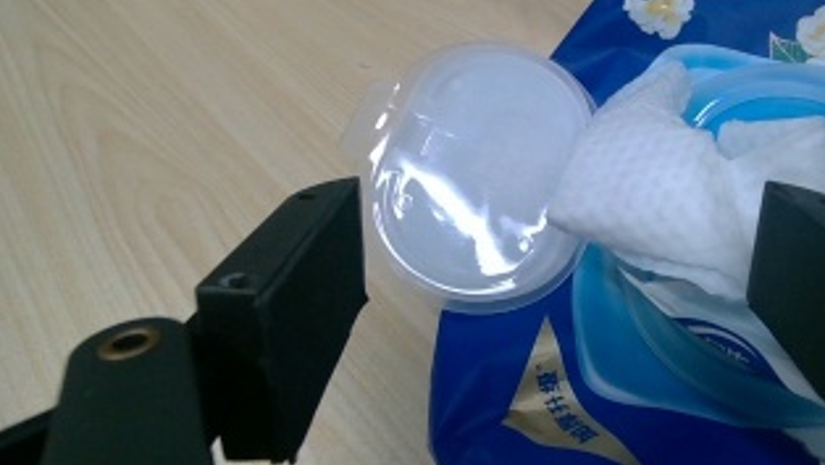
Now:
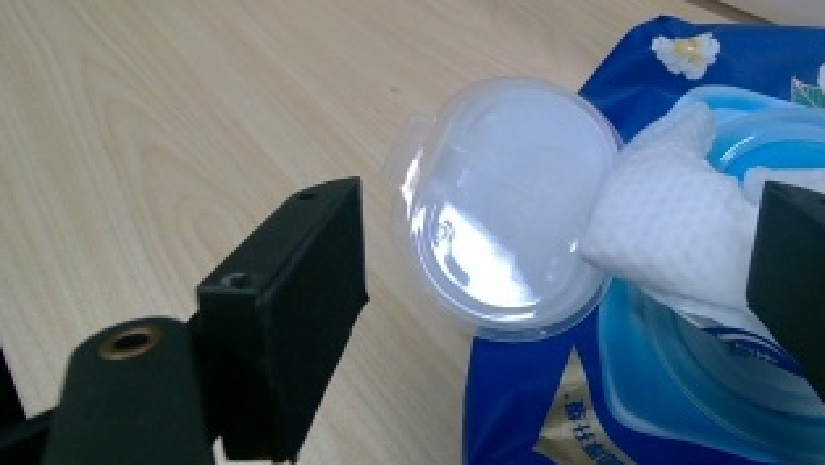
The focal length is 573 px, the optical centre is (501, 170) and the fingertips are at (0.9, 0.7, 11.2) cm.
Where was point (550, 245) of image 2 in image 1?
[520, 212]
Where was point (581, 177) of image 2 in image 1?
[552, 141]
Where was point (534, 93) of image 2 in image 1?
[501, 57]
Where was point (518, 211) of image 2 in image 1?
[487, 178]
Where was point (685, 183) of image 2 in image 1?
[657, 140]
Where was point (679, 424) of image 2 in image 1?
[656, 391]
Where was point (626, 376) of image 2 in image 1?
[601, 345]
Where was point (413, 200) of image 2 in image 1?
[376, 171]
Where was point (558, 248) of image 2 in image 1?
[529, 215]
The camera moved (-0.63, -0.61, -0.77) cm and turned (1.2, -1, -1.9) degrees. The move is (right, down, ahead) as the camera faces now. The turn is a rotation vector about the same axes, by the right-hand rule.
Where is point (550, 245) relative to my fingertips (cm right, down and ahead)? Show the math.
In image 1: (520, 212)
Lens distortion: small
With the camera's turn undone = (520, 212) rotated by (-1.2, 1, 1.9) degrees = (528, 225)
Disparity in x = 528 - 550 = -22 px
Pixels from centre = 528 - 501 = 27 px
Depth = (focal length * move right - pixels from centre * move ahead) / disparity = (573 * (-0.63) - 27 * (-0.77)) / (-22) = (-360.99 - (-20.79)) / (-22) = -340.2 / (-22) = 15.5 cm
Right of the camera = (x - centre x) * depth / focal length = (550 - 501) * 15.5 / 573 = 1.3 cm
Down from the camera = (y - centre y) * depth / focal length = (245 - 170) * 15.5 / 573 = 2.0 cm
Offset = (right, down, depth) - fingertips = (1.3, 2.0, 15.5) - (0.9, 0.7, 11.2) = (0.4, 1.3, 4.3) cm
Between the fingers? no
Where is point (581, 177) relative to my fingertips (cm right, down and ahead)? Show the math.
In image 1: (552, 141)
Lens distortion: small
With the camera's turn undone = (552, 141) rotated by (-1.2, 1, 1.9) degrees = (563, 155)
Disparity in y = 155 - 177 = -22 px
Pixels from centre = 155 - 170 = -15 px
Depth = (focal length * move down - pixels from centre * move ahead) / disparity = (573 * (-0.61) - (-15) * (-0.77)) / (-22) = (-349.53 - 11.55) / (-22) = -361.08 / (-22) = 16.4 cm
Right of the camera = (x - centre x) * depth / focal length = (581 - 501) * 16.4 / 573 = 2.3 cm
Down from the camera = (y - centre y) * depth / focal length = (177 - 170) * 16.4 / 573 = 0.2 cm
Offset = (right, down, depth) - fingertips = (2.3, 0.2, 16.4) - (0.9, 0.7, 11.2) = (1.4, -0.5, 5.2) cm
Between the fingers? no
